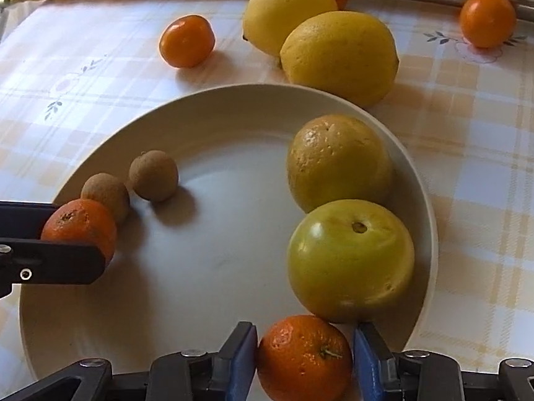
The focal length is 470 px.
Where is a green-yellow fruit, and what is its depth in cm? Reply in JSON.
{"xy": [339, 158], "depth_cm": 18.4}
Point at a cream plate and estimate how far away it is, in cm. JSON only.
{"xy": [197, 262], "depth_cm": 21.8}
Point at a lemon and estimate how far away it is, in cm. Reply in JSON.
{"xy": [342, 54], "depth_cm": 22.4}
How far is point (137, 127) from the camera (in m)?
0.246
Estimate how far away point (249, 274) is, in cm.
20.9
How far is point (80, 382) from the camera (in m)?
0.079
